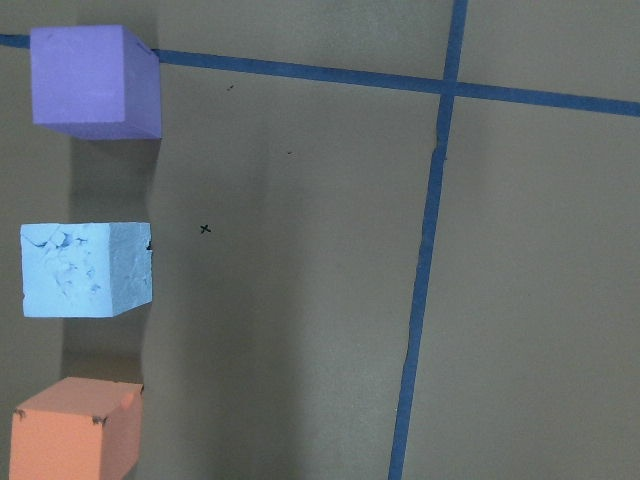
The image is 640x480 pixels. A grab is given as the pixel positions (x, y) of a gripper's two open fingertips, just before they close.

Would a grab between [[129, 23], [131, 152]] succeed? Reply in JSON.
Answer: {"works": true}

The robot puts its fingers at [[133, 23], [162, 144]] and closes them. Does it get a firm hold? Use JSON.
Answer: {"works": true}

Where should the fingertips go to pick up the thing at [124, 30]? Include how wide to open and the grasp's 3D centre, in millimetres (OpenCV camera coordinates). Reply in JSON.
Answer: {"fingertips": [[113, 153], [115, 23]], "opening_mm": 88, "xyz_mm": [-141, -102, 316]}

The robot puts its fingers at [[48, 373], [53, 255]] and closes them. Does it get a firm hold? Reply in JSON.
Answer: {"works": false, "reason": "finger_hits_object"}

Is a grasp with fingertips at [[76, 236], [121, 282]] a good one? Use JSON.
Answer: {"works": false, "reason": "too_narrow"}

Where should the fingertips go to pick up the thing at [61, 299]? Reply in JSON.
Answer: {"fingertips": [[80, 204], [86, 326]]}

